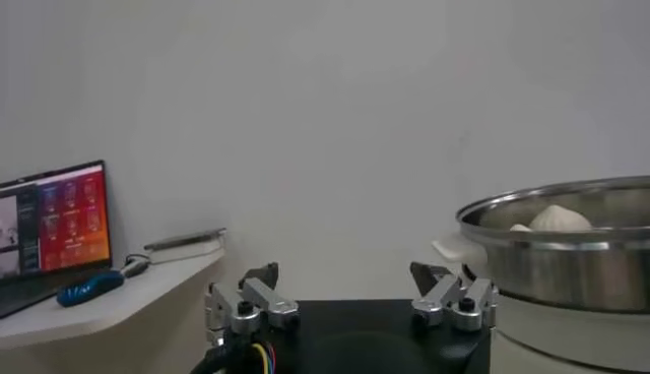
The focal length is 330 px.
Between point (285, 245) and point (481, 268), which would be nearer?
point (481, 268)

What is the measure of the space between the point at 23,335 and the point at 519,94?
852 mm

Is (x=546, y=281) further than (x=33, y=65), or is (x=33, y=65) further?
(x=33, y=65)

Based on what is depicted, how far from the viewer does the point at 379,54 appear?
26.08 inches

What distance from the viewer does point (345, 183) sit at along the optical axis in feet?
2.254

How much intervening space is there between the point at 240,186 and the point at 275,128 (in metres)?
0.144

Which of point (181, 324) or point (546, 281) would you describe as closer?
point (546, 281)

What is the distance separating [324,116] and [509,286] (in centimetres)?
46.7

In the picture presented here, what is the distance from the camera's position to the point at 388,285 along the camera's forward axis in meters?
0.693

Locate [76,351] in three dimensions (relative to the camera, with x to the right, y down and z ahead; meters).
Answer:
(-0.585, 0.373, 0.767)

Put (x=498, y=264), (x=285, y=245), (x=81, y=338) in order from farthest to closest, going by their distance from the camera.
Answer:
(x=81, y=338) → (x=285, y=245) → (x=498, y=264)

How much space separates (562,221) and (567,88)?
31.7 cm

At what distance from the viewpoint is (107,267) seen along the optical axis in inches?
27.42

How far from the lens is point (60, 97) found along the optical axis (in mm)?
745

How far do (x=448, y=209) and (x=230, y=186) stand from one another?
17.95 inches

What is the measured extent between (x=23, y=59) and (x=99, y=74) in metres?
0.185

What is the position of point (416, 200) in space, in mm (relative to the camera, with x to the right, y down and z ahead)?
(179, 21, 673)

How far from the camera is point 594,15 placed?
60.9 centimetres

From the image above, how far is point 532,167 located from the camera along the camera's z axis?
0.643 metres

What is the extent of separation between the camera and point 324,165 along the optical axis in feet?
2.262

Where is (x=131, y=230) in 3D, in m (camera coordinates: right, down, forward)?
(-0.441, 0.089, 0.743)

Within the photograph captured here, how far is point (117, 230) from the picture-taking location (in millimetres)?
745

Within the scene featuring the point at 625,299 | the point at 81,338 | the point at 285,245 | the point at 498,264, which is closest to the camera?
the point at 625,299
